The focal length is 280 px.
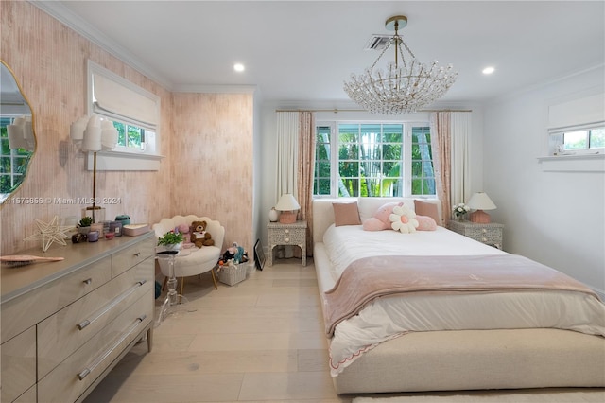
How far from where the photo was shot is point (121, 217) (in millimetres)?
2029

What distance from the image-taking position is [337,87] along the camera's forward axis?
11.8 ft

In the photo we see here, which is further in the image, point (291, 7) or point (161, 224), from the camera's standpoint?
point (161, 224)

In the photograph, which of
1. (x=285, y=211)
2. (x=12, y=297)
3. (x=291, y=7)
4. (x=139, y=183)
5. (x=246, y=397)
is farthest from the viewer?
(x=285, y=211)

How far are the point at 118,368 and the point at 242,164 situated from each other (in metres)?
2.37

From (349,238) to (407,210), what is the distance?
3.29 feet

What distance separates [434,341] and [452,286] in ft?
1.13

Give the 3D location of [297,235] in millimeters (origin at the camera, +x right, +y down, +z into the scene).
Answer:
(-73, 474, 3943)

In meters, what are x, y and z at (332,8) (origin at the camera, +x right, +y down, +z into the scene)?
(0.21, -1.34, 1.95)

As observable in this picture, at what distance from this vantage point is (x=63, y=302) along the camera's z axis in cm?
123

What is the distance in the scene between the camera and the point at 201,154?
3547 mm

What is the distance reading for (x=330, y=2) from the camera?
1.88 m

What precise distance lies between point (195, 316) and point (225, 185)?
162cm

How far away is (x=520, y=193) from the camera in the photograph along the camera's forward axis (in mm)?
3787

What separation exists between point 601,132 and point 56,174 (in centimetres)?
494

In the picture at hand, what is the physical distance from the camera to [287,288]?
3199 millimetres

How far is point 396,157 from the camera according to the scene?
4484 millimetres

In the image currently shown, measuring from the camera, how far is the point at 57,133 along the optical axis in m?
1.90

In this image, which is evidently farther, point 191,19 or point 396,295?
point 191,19

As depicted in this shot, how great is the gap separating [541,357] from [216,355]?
2.01 meters

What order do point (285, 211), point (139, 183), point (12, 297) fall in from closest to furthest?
1. point (12, 297)
2. point (139, 183)
3. point (285, 211)

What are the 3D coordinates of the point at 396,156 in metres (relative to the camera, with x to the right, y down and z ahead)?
(1.51, -0.72, 4.48)

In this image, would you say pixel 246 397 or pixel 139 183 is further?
pixel 139 183
